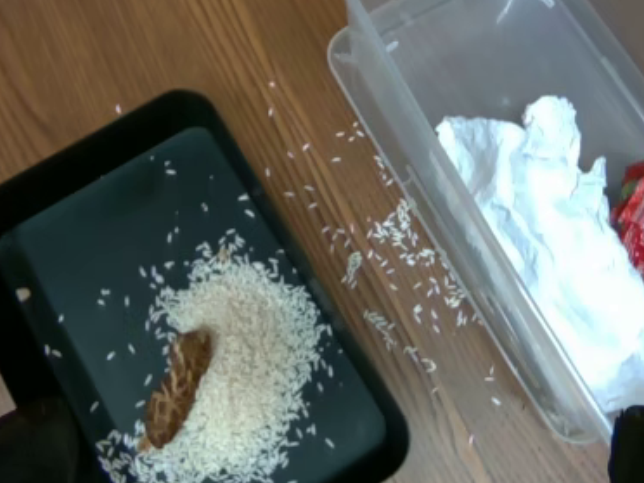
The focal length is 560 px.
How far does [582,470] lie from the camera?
0.35m

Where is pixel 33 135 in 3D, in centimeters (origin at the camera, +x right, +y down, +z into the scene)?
(-20.2, -7.4, 40.1)

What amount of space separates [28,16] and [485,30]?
33.8cm

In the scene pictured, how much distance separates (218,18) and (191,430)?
290 mm

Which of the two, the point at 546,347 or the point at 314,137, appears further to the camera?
the point at 314,137

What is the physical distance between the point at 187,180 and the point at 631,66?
1.070 feet

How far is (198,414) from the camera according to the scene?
0.36 meters

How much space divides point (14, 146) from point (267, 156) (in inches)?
6.97

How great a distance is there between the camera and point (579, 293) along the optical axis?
1.087 feet

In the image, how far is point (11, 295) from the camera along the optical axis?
37.7cm

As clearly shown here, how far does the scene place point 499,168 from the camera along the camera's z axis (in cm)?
32.0

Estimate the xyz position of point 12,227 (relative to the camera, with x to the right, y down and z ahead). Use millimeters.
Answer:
(-207, -9, 384)

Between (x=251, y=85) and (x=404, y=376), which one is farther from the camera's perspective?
(x=251, y=85)

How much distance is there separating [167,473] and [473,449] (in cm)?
19.4

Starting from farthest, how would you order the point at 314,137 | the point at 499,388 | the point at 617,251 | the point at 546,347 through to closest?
the point at 314,137, the point at 499,388, the point at 617,251, the point at 546,347

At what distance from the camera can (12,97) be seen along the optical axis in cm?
40.7

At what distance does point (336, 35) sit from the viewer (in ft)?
1.33

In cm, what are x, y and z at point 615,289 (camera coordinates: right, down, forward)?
(17.8, 2.9, 33.3)

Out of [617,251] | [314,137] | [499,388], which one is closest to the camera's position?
[617,251]

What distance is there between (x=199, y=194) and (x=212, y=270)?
54 millimetres

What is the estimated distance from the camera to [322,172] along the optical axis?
393 millimetres

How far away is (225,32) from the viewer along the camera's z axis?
0.41 metres

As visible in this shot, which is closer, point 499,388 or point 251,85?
point 499,388
